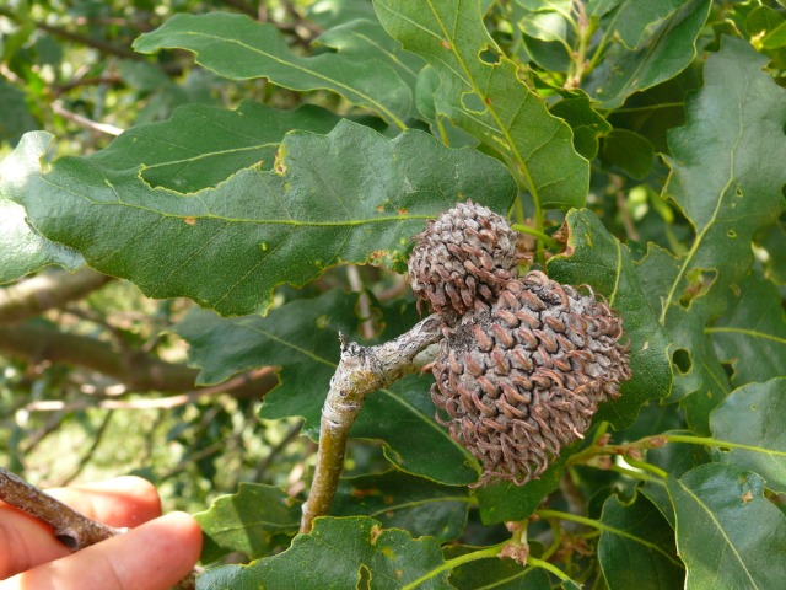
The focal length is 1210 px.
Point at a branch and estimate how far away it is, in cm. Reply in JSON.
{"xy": [351, 398], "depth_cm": 26.4}
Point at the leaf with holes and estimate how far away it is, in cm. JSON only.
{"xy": [260, 213], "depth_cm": 27.9}
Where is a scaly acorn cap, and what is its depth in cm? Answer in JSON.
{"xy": [527, 374], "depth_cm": 25.5}
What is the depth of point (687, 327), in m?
0.317
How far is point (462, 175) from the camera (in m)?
0.289
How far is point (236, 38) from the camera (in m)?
0.338
